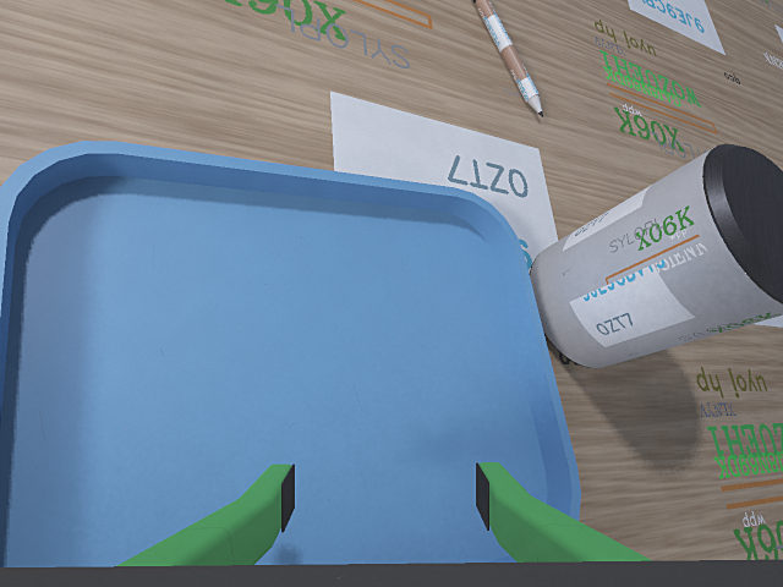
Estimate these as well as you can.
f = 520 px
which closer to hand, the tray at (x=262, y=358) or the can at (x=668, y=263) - The tray
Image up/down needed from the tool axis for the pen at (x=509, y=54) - Up
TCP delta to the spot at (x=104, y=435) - Left by 92 mm / up by 8 mm / forward by 24 mm
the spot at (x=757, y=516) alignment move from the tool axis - Right by 220 mm / down by 74 mm
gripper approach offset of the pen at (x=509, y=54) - 192 mm
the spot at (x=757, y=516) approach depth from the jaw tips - 160 mm
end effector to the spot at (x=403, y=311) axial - 93 mm
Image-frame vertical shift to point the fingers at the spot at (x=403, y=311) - Up
